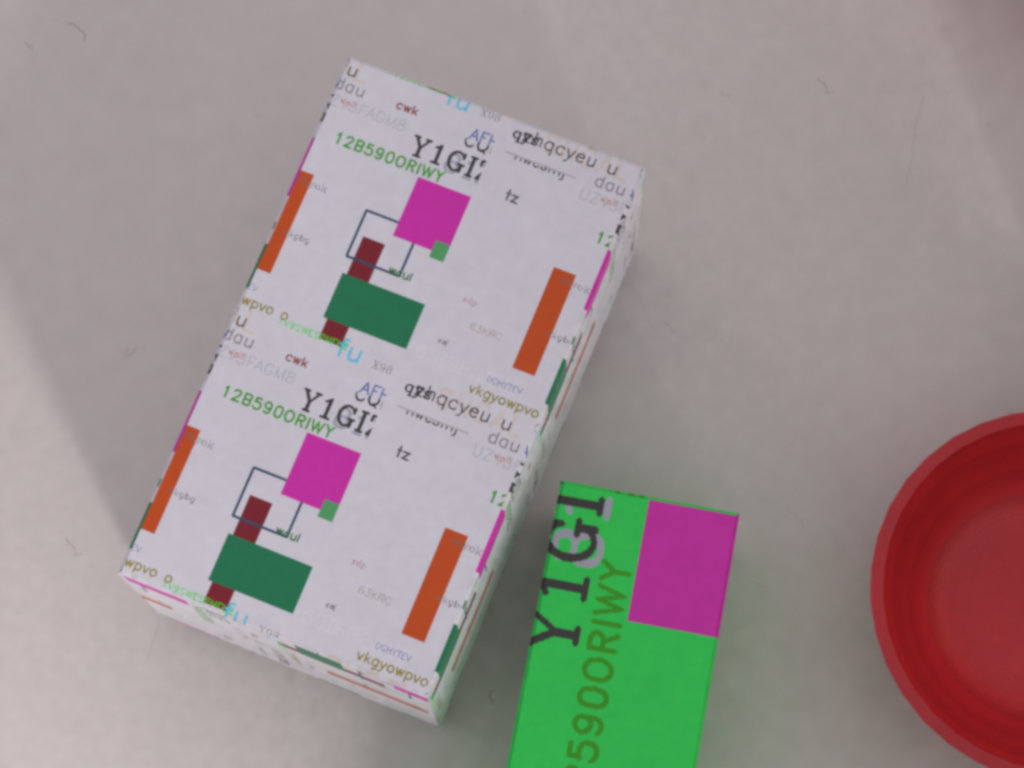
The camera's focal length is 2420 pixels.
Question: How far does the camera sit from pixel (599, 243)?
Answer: 0.542 m

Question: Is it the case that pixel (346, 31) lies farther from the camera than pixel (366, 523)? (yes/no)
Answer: yes

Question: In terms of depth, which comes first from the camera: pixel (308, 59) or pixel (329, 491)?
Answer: pixel (329, 491)

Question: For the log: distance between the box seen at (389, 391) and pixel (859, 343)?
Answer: 0.131 m

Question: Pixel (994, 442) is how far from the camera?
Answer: 0.569 m

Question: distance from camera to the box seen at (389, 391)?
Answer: 0.534 m

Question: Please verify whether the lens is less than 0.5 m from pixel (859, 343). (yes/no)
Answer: no

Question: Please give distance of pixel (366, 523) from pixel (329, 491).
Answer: 0.011 m

